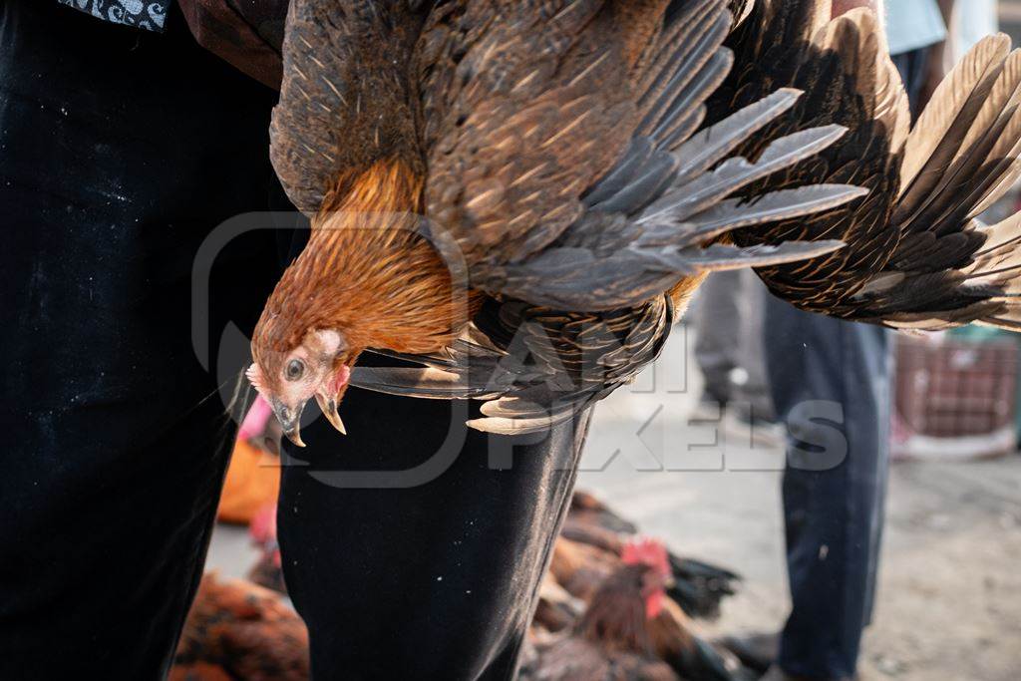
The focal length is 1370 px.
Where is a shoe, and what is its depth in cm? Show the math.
Position in the image: (754, 429)
Opposite edges: (727, 416), (784, 442)
Apparent size = sqrt((784 - 727)**2 + (442 - 416)**2) = 63 px
Actual size ~ 22.8 cm
Distance = focal length * actual size / apparent size = 1370 * 22.8 / 63 = 495.8 cm
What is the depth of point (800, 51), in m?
2.33
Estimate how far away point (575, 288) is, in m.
2.21
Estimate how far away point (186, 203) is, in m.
2.44
